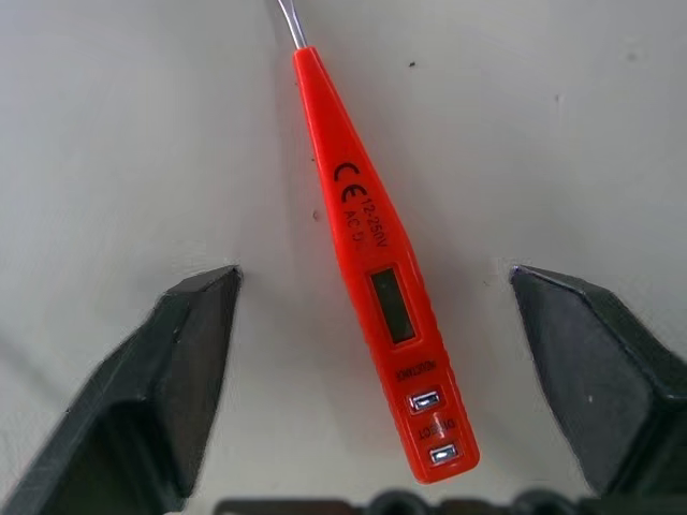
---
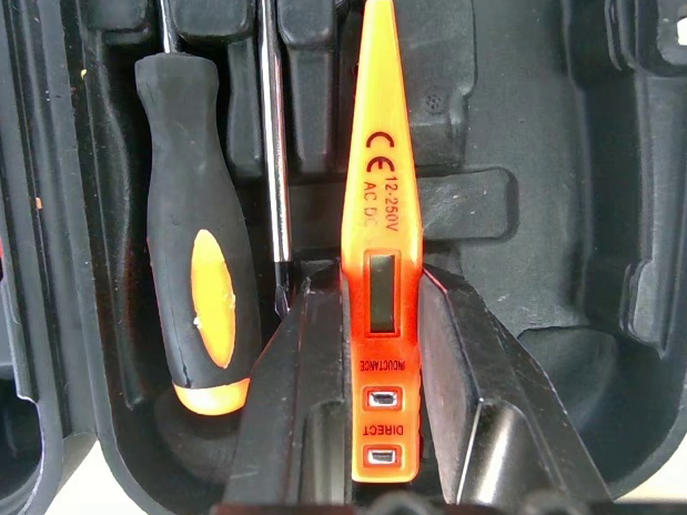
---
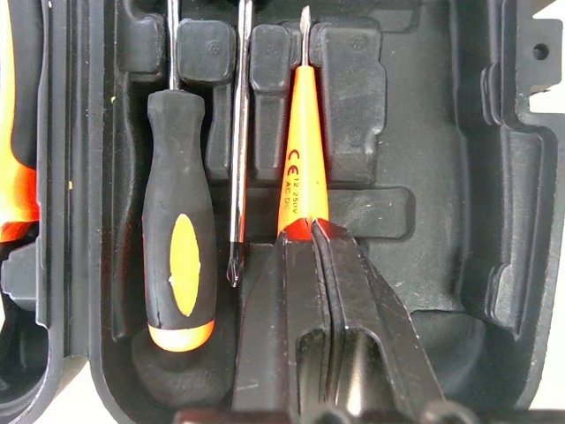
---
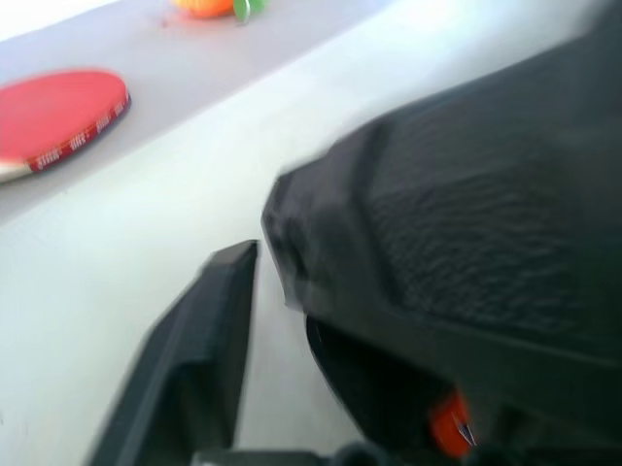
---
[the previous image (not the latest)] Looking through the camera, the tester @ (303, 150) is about 0.104 meters away.
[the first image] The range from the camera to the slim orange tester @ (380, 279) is 0.092 meters.
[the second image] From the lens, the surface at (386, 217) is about 0.088 meters away.
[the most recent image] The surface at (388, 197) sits 0.084 meters from the camera.
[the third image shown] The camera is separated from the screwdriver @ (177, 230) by 0.101 meters.
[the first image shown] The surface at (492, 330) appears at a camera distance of 0.099 meters.
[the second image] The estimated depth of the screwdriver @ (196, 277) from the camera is 0.092 meters.
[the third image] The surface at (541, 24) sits 0.101 meters from the camera.
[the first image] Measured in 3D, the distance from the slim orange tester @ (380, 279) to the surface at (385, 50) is 0.049 meters.
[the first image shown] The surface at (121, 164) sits 0.091 meters from the camera.
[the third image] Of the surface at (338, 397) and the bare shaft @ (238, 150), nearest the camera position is the surface at (338, 397).
